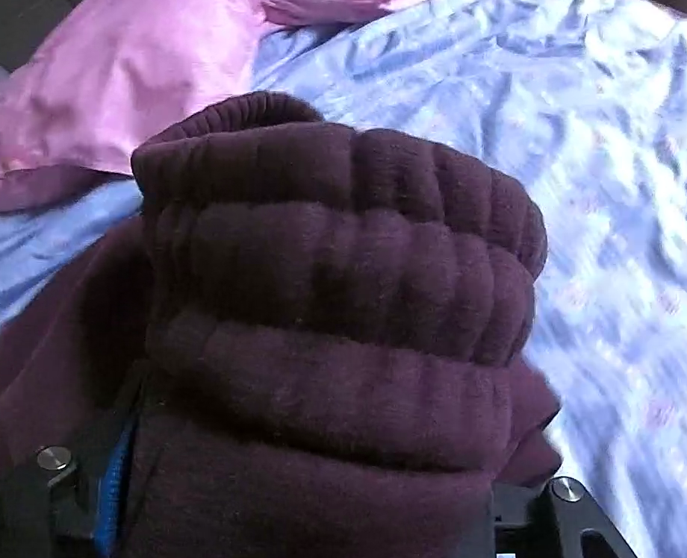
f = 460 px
Input: In the actual world, pixel (12, 83) is how far from pixel (444, 427) (meters)? Reply in plain English.
Output: The Euclidean distance from pixel (12, 83) to pixel (444, 427) measures 0.616 metres.
Input: Depth reading at pixel (472, 214) (meters)? Reply in plain English.
Output: Looking through the camera, pixel (472, 214) is about 0.075 metres away.
Input: how far away is pixel (219, 419) from pixel (586, 233)
I need it in meters. Reply in plain English.
Output: The 3D distance between pixel (586, 233) and pixel (219, 419) comes to 0.251 metres.
Input: Please give distance of pixel (472, 214) from pixel (461, 124). I need it in meters. Reply in plain English.
Output: Pixel (472, 214) and pixel (461, 124) are 0.286 metres apart.
Input: Which is nearest the camera out of pixel (586, 233) and pixel (508, 82)? Reply in plain English.
Output: Of pixel (586, 233) and pixel (508, 82), the camera is closer to pixel (586, 233).
